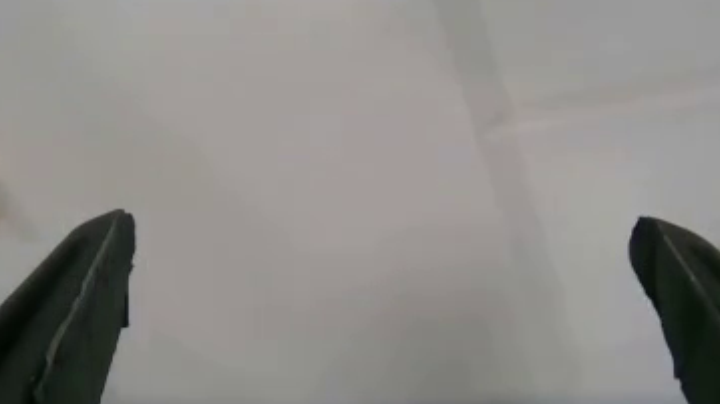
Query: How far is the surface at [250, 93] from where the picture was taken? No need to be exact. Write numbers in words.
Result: three hundred ninety-five millimetres
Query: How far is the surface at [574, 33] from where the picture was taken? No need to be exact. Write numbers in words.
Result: three hundred fifty-one millimetres
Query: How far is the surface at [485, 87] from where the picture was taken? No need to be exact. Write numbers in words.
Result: three hundred eighty-one millimetres
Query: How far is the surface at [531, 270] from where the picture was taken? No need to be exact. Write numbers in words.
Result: five hundred thirty millimetres
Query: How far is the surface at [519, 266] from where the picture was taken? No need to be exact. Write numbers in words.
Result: five hundred twenty-five millimetres
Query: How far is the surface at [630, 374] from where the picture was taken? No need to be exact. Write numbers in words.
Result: six hundred seventy-eight millimetres
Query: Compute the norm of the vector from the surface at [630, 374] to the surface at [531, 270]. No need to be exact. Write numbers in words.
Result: two hundred forty-one millimetres
